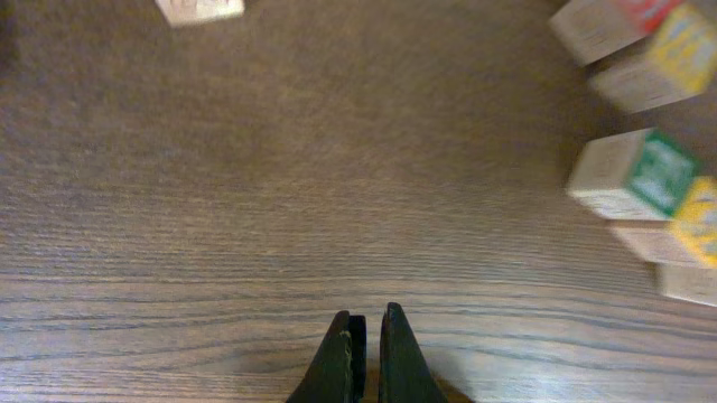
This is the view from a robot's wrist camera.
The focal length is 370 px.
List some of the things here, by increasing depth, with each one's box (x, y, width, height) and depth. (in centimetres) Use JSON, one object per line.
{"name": "plain wooden block", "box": [567, 129, 131, 92], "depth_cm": 15.4}
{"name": "plain wooden block", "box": [589, 4, 128, 109], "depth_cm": 16.0}
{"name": "yellow wooden block", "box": [646, 4, 71, 91], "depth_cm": 16.0}
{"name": "plain wooden block", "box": [608, 221, 96, 47], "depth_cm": 16.9}
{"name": "plain wooden block", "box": [550, 0, 131, 65], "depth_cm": 17.0}
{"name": "plain wooden block", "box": [658, 265, 59, 42], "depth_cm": 17.5}

